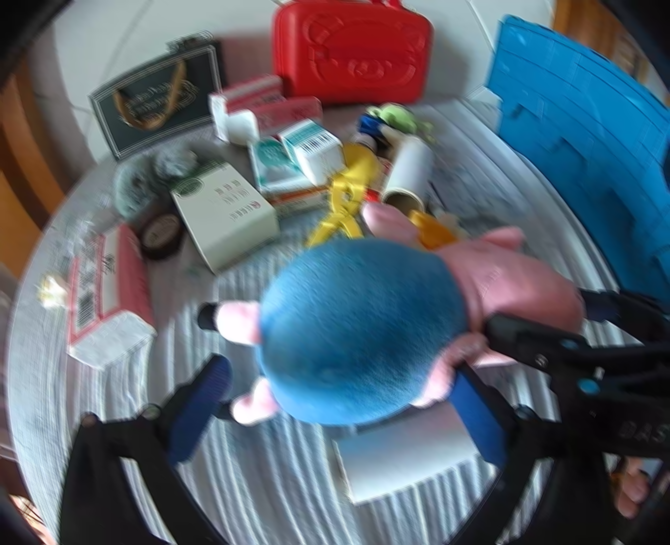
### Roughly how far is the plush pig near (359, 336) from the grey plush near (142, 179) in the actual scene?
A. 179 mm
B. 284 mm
B

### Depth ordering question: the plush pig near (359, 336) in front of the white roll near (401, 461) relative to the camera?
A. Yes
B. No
A

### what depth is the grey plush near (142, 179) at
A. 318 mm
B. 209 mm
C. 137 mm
B

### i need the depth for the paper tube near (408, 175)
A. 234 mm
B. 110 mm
A

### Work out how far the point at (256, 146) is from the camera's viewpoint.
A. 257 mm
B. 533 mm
A

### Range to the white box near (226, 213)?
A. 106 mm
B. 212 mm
B

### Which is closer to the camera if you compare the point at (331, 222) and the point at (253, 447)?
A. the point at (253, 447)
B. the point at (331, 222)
A

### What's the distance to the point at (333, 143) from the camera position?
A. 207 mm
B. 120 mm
A

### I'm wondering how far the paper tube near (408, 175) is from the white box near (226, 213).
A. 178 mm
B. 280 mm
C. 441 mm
A

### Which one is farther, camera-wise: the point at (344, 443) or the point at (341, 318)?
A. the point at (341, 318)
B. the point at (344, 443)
B

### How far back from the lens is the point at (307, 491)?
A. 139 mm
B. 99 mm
A

